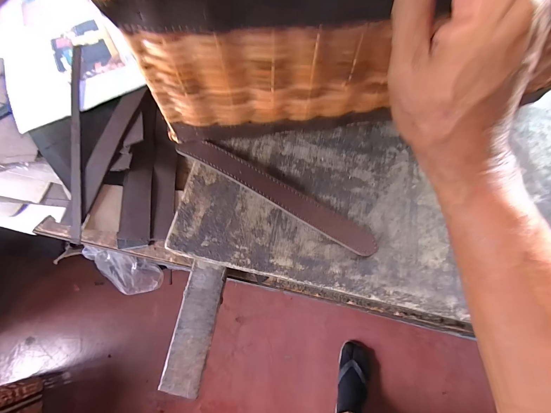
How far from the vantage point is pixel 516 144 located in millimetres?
297

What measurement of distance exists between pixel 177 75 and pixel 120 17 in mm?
50

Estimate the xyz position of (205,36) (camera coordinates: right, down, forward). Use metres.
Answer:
(-0.047, -0.113, 0.175)

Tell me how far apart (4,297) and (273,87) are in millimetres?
1434

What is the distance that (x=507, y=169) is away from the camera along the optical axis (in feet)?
0.496

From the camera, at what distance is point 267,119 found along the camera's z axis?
260 mm

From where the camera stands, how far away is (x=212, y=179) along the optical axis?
277 mm

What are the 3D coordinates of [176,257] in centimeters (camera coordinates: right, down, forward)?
(-10.9, 5.6, 29.0)

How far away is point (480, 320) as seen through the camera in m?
0.165

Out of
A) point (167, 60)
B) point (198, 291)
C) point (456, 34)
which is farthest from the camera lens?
point (198, 291)

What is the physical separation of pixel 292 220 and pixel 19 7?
1.765ft

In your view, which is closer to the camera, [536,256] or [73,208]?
[536,256]

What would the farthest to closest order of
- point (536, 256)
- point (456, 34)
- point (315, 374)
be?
point (315, 374) > point (536, 256) > point (456, 34)

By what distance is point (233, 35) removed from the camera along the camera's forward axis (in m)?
0.177

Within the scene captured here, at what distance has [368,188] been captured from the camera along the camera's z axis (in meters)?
0.275

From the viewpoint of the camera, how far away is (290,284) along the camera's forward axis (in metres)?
0.276

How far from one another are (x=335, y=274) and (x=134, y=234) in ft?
0.709

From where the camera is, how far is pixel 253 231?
0.846 feet

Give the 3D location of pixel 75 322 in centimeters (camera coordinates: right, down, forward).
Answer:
(-78.9, 45.9, 103.8)

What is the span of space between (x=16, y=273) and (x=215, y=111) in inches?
52.49

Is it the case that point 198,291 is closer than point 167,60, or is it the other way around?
point 167,60

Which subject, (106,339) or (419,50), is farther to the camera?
(106,339)

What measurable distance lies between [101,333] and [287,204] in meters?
1.124
